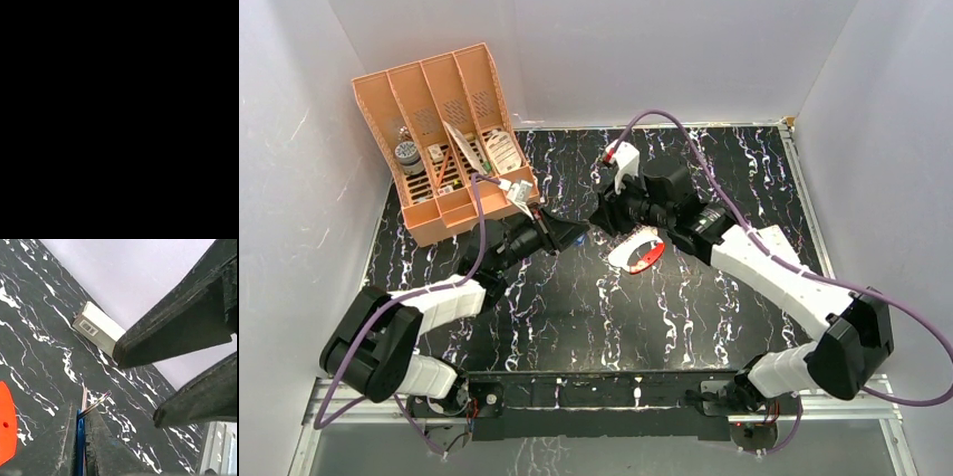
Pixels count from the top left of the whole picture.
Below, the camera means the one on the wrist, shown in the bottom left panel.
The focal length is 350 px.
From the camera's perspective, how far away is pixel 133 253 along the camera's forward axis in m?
0.724

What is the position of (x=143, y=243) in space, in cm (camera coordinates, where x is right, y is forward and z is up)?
(4.8, 71.3, 22.9)

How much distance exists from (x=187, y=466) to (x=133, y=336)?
48.6 centimetres

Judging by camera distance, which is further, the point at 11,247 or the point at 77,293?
the point at 77,293

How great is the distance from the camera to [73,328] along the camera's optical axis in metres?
0.598

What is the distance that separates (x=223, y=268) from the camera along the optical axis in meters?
0.143

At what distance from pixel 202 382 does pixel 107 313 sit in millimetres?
621

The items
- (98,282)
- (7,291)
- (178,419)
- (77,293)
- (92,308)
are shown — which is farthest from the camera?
(98,282)

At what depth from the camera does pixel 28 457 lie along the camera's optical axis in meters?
0.086

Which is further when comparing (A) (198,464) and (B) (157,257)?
(B) (157,257)

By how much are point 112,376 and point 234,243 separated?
458 millimetres

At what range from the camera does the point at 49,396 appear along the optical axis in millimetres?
448

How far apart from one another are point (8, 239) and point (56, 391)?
0.335 metres

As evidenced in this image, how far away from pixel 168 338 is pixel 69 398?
339mm

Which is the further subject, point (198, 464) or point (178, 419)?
point (198, 464)

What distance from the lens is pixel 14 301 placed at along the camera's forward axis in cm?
52.6

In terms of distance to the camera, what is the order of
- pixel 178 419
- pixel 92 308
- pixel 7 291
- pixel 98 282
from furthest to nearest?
pixel 98 282, pixel 92 308, pixel 7 291, pixel 178 419

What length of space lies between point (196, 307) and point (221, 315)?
22mm

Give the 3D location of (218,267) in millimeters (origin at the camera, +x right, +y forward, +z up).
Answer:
(39, 143, 36)

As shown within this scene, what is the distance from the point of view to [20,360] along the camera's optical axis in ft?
1.484

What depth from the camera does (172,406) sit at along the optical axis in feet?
0.439

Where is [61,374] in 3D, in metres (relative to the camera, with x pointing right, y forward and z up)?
(-0.083, 0.494, -0.024)

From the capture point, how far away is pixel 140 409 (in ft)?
1.936
